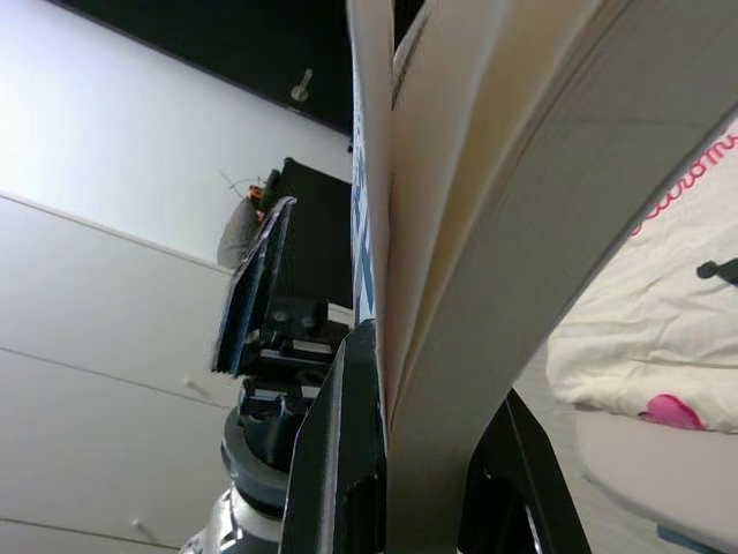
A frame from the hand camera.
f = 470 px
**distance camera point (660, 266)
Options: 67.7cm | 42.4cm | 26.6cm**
67.7cm

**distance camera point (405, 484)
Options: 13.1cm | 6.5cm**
6.5cm

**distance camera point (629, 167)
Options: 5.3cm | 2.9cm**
5.3cm

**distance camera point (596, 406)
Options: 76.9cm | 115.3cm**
76.9cm

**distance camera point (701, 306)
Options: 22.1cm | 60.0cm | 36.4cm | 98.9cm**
60.0cm

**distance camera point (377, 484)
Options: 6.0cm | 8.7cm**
6.0cm

